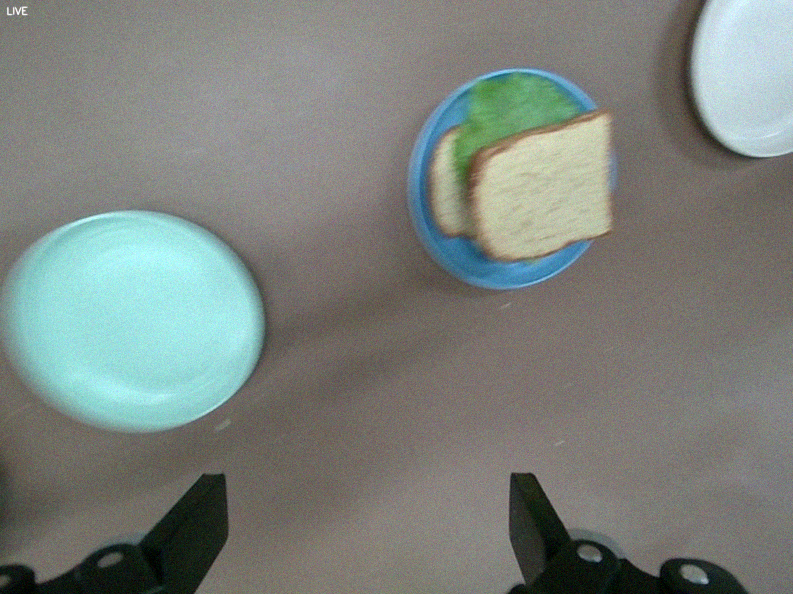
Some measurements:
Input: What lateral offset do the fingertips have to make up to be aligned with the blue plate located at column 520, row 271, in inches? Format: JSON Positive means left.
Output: {"left_in": -5.1}
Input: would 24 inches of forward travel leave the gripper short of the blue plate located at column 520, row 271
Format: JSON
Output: {"result": false}
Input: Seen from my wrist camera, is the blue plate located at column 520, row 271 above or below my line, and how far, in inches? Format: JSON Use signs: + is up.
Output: {"up_in": 2.6}
